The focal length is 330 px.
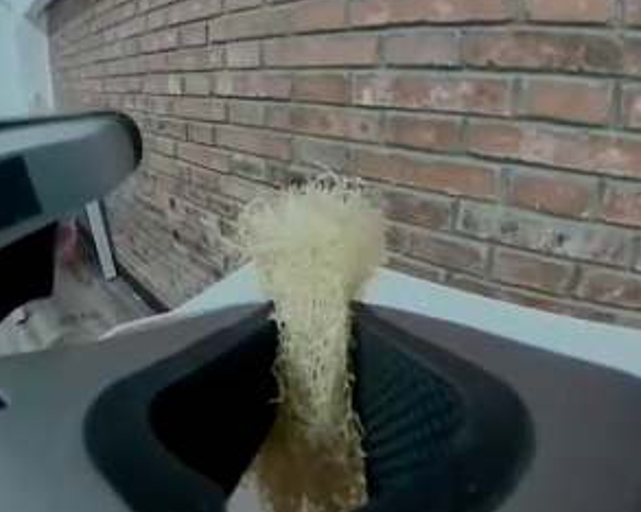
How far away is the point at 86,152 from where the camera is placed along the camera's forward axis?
8.5cm

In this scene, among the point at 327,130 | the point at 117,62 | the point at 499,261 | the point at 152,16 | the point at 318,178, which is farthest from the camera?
the point at 117,62

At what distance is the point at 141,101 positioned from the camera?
0.88m

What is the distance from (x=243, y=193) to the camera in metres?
0.74

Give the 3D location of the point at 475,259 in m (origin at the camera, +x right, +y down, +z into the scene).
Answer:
(0.231, 0.014, 0.485)

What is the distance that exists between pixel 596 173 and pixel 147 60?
3.510 feet

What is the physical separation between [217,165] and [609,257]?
0.78 m

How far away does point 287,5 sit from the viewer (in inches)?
17.80

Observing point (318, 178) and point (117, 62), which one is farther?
point (117, 62)

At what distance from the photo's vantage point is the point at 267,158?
25.33 inches

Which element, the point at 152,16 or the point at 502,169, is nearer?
the point at 502,169

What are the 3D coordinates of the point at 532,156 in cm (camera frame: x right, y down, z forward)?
(27.4, -11.1, 37.0)

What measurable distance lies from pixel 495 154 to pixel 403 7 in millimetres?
241

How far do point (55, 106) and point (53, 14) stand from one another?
58.3 cm

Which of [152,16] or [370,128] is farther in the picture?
[152,16]

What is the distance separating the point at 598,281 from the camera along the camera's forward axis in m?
0.40

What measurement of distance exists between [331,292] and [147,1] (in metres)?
1.03

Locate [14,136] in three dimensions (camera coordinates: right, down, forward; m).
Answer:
(-0.092, -0.028, 0.072)

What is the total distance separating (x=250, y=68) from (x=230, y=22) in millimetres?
116

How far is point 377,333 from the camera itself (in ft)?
0.30

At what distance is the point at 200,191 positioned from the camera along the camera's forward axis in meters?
0.85

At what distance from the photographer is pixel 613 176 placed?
325 millimetres

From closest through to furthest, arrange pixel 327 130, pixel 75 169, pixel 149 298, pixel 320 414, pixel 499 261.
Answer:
1. pixel 75 169
2. pixel 320 414
3. pixel 499 261
4. pixel 327 130
5. pixel 149 298
